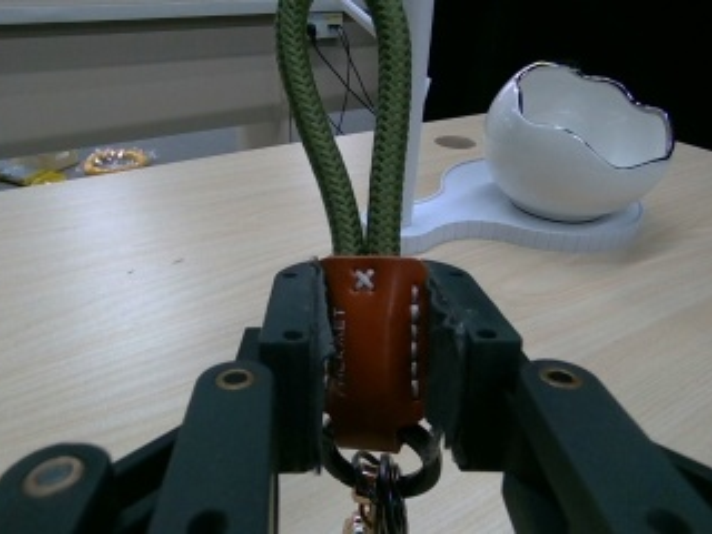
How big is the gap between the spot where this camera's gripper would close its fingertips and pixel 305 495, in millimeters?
121

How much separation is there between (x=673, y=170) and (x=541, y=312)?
0.355 meters

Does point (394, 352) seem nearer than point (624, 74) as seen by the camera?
Yes

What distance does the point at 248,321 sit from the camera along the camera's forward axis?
0.940ft

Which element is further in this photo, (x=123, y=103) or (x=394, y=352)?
(x=123, y=103)

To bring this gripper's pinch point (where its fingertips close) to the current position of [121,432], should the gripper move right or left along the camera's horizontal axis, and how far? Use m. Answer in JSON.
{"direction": "left", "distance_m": 0.111}

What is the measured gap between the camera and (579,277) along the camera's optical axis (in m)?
0.348

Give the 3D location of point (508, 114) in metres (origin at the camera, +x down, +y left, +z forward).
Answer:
(-0.113, -0.113, 0.364)

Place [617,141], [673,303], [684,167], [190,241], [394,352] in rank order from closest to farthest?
[394,352] → [673,303] → [190,241] → [617,141] → [684,167]

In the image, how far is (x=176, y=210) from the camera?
1.349 ft

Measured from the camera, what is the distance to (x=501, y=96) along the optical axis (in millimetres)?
386

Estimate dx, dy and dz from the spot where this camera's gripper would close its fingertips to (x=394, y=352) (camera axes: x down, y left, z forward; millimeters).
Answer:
(9, -3, -23)

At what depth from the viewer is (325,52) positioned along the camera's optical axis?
1781mm

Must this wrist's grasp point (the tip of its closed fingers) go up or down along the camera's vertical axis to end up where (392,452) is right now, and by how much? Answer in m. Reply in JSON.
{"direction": "down", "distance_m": 0.028}

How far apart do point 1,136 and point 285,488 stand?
160.8 cm

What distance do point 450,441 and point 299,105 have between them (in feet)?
0.235

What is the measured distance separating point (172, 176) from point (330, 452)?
443mm

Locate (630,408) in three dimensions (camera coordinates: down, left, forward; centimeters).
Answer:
(7.0, -13.7, 24.6)

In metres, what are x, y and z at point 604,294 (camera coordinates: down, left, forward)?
(0.019, -0.165, 0.330)

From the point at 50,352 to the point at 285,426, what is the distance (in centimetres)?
23.6

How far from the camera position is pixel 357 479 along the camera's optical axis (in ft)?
0.301

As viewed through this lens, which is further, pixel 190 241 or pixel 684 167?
pixel 684 167

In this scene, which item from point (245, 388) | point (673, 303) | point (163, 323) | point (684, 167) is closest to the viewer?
point (245, 388)

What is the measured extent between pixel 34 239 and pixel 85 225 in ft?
0.124

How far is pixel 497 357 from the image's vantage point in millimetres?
76

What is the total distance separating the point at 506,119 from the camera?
1.197ft

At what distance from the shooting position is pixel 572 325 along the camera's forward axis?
30.0 cm
